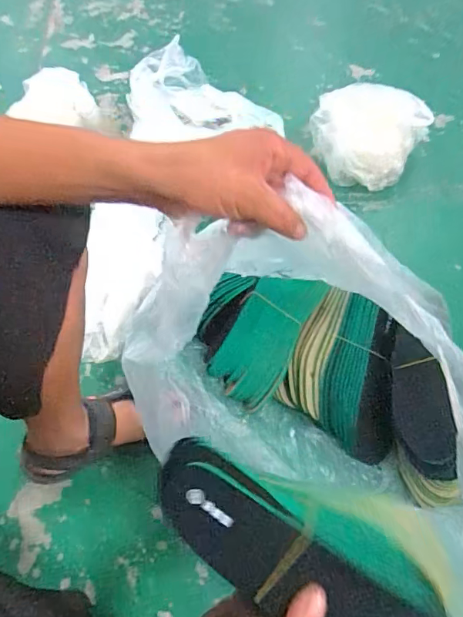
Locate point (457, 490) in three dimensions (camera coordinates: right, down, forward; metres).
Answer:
(0.310, 0.249, 0.611)

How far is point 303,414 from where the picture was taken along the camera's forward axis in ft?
2.245

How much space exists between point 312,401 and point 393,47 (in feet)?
3.693

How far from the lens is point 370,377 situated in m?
0.669

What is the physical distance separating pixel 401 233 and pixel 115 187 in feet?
2.322

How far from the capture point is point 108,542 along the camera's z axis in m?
0.632

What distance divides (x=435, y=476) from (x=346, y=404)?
14.9 centimetres

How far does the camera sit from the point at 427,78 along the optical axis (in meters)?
1.194

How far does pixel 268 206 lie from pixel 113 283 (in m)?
0.461

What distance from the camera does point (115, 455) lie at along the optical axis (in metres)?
0.658

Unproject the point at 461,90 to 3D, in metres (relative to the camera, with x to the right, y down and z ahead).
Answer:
(0.615, -0.582, 1.175)

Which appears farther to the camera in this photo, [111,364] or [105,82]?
[105,82]

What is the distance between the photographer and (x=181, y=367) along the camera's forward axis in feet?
2.358

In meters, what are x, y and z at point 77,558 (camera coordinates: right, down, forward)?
(-0.212, 0.344, 0.625)

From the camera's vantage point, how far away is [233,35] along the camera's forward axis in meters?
1.296

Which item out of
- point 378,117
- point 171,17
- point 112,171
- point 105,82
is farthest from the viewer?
point 171,17

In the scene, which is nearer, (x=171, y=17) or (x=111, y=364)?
(x=111, y=364)

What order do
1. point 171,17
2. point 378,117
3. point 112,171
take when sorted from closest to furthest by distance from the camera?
1. point 112,171
2. point 378,117
3. point 171,17

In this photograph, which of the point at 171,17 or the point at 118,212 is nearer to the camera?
the point at 118,212

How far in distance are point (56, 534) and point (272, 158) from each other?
0.600m

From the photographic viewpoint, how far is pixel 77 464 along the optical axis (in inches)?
24.48

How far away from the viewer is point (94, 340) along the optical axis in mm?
706

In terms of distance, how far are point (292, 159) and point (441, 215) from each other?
68.4 cm
